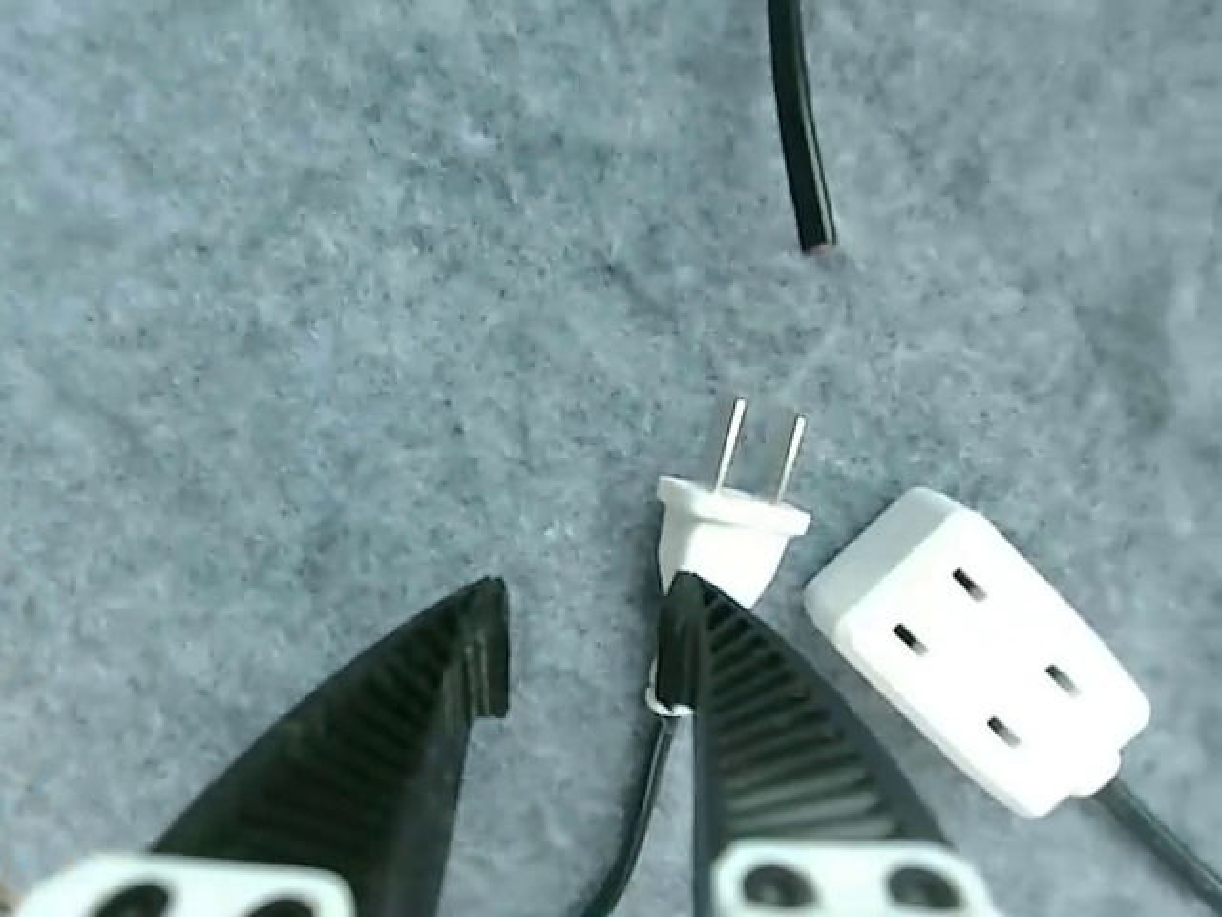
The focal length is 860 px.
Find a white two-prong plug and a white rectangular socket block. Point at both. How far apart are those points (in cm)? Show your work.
White two-prong plug: at (730, 522), depth ≈ 14.7 cm
White rectangular socket block: at (972, 648), depth ≈ 13.9 cm
Offset across the image ≈ 4.2 cm
Depth offset = 14.7 − 13.9 = 0.8 cm
Distance = √(offset across the image² + depth offset²) = √(4.2² + 0.8²) = 4.3 cm
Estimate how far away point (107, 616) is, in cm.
16.5
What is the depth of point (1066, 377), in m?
0.160
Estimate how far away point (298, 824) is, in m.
0.082
